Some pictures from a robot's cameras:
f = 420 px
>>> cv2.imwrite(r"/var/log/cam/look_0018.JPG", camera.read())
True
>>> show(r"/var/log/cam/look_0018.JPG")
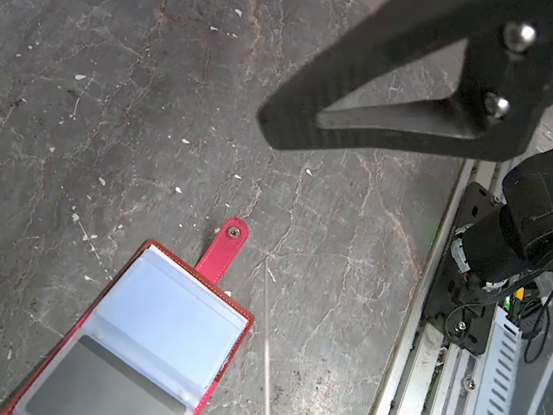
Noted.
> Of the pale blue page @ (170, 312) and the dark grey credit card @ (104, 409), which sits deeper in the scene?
pale blue page
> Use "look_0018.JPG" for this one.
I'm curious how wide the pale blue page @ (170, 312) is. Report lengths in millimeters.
62
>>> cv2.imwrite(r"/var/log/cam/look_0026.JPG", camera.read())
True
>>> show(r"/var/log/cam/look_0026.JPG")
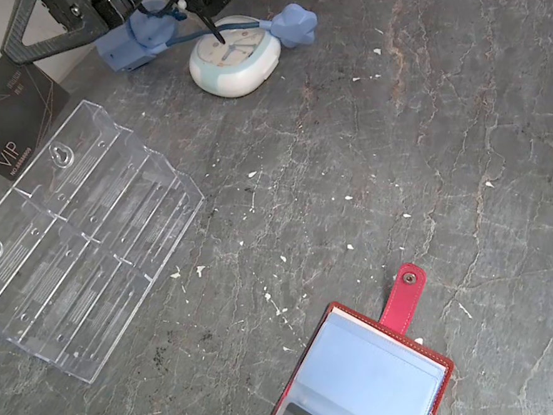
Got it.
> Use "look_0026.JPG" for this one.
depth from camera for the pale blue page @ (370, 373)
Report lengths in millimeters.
320
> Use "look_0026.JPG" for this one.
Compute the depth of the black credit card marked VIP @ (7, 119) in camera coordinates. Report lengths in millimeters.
329
